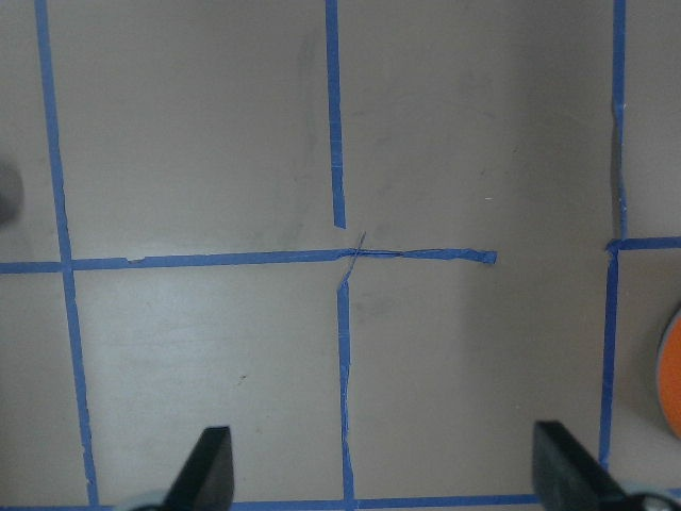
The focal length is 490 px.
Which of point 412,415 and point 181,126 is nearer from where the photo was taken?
point 181,126

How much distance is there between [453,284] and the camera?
438 mm

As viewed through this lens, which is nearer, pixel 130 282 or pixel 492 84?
pixel 492 84

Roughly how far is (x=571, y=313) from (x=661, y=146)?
0.160m

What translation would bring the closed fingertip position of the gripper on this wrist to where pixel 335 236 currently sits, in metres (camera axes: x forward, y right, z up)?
(0.274, -0.018, 0.074)

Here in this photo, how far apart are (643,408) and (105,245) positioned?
50.9 cm

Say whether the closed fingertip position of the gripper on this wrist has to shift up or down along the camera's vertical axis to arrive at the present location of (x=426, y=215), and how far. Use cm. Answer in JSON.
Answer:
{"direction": "up", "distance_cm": 9.2}

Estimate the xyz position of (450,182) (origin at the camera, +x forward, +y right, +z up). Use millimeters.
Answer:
(425, 93, 63)

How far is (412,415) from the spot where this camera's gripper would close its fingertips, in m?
0.315

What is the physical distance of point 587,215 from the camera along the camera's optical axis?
42.7 cm

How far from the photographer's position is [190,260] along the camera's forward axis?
0.439 m

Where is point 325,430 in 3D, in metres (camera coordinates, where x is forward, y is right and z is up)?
(0.461, -0.016, -0.163)

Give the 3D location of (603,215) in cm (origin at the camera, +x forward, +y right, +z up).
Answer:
(42.7, 22.6, 3.5)

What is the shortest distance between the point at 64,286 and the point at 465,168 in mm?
371

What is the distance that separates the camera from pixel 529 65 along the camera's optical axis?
0.410 m

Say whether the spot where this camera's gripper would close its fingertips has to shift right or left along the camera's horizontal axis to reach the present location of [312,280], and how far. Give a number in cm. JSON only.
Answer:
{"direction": "left", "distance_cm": 3.9}

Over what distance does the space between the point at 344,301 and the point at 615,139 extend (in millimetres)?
269

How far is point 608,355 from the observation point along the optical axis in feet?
1.462

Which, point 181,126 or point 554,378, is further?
point 554,378

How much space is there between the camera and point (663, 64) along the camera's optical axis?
16.05 inches

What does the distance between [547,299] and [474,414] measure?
125 mm

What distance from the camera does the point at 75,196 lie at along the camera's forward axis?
43.2 centimetres

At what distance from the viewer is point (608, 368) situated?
44.8 centimetres

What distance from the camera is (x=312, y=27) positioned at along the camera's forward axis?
40.8cm

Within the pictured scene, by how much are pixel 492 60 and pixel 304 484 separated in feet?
1.365
